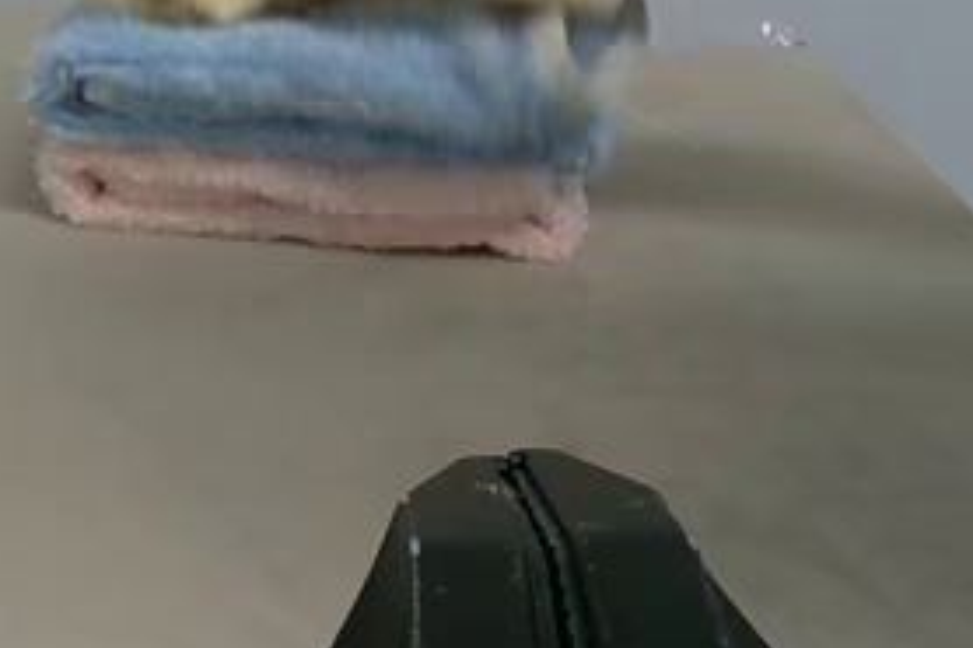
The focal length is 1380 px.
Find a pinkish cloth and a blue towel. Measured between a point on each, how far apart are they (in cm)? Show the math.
Pinkish cloth: at (400, 208), depth: about 36.3 cm
Blue towel: at (446, 82), depth: about 33.0 cm
Offset across the image: about 2.8 cm
Depth offset = 36.3 - 33.0 = 3.3 cm
Straight-line distance = sqrt(offset across the image^2 + depth offset^2) = sqrt(2.8^2 + 3.3^2) = 4.3 cm
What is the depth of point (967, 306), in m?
0.366
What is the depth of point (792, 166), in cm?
46.0
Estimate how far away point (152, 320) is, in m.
0.324
